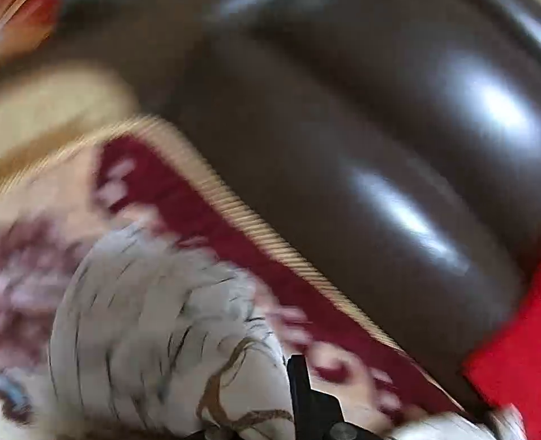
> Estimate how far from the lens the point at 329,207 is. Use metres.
0.296 m
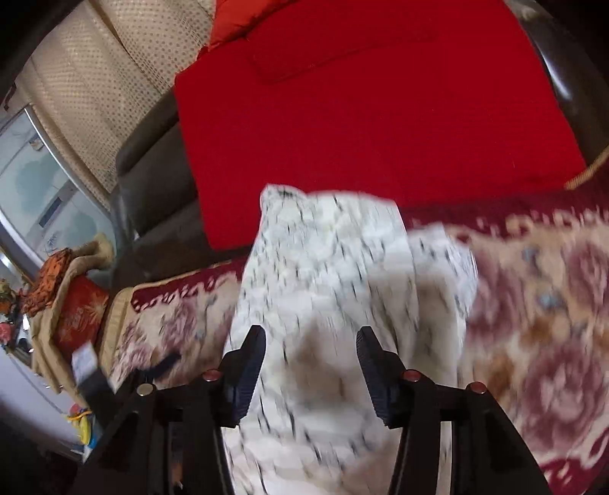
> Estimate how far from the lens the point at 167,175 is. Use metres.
0.532 m
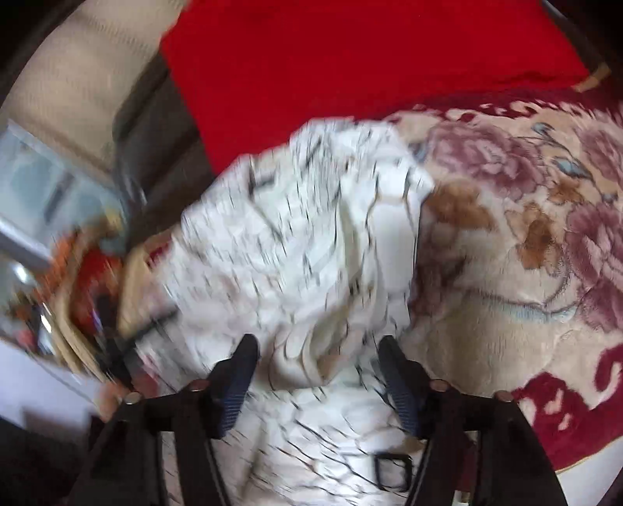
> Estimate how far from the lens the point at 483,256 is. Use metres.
0.130 m
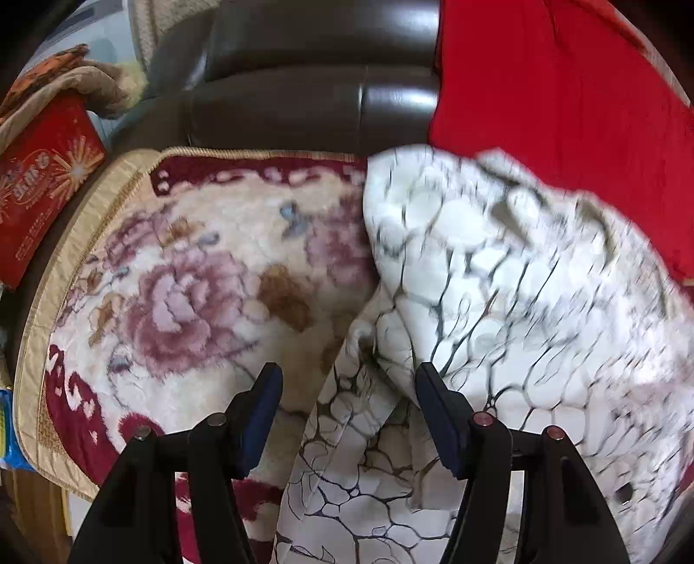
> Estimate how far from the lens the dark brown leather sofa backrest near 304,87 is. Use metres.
0.257 m
